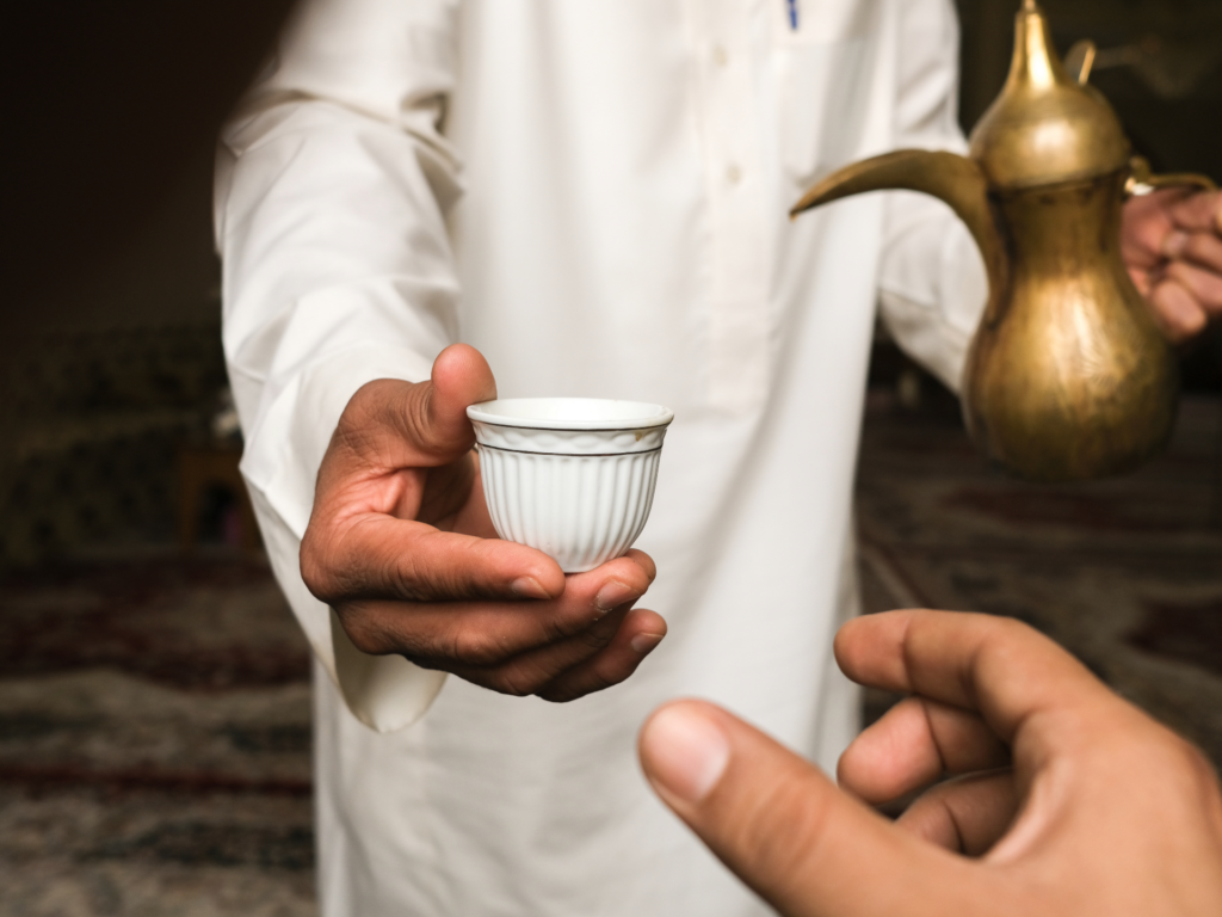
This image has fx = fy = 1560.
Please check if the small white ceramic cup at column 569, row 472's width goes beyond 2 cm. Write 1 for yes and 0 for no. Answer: 1
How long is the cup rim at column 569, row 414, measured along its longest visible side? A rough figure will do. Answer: 7 cm.
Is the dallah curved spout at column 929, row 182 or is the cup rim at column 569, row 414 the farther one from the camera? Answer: The dallah curved spout.
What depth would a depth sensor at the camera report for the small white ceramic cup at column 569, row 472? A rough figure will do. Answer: 49 cm.
